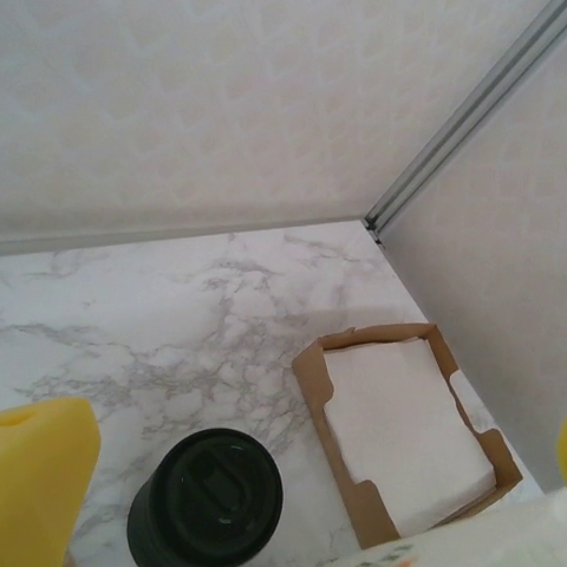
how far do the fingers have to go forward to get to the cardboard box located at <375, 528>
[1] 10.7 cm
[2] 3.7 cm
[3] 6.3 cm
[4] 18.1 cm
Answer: 4
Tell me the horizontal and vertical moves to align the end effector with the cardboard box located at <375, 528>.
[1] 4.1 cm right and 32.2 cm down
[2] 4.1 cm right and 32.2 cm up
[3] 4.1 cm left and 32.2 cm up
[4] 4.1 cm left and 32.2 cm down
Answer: 1
